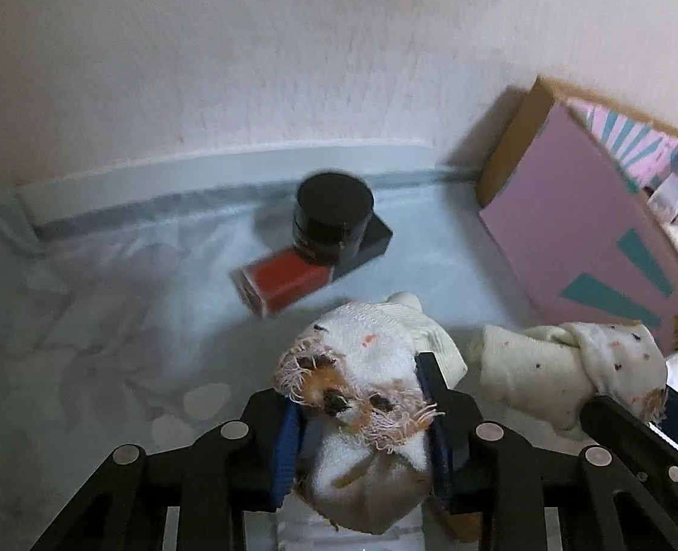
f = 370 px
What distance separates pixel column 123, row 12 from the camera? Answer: About 100 mm from the camera.
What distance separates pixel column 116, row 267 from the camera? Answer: About 180 mm from the camera.
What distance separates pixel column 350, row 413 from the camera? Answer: About 90 mm from the camera.
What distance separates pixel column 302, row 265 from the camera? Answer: About 189 mm from the camera.
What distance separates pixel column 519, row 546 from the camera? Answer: About 45 mm from the camera.
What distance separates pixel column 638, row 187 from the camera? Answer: About 139 mm from the camera.
